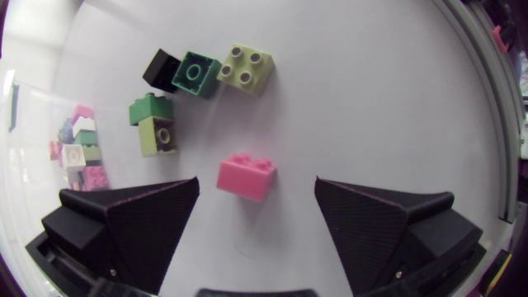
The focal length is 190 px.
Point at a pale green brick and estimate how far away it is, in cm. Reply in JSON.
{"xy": [247, 68], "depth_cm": 12.7}
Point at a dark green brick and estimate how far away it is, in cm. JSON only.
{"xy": [196, 73], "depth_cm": 14.3}
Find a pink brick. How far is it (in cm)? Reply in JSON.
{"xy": [247, 175], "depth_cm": 11.2}
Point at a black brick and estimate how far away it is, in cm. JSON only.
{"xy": [159, 68], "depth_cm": 13.4}
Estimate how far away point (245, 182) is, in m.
0.112
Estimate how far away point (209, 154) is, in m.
0.153
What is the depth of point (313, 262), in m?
0.126
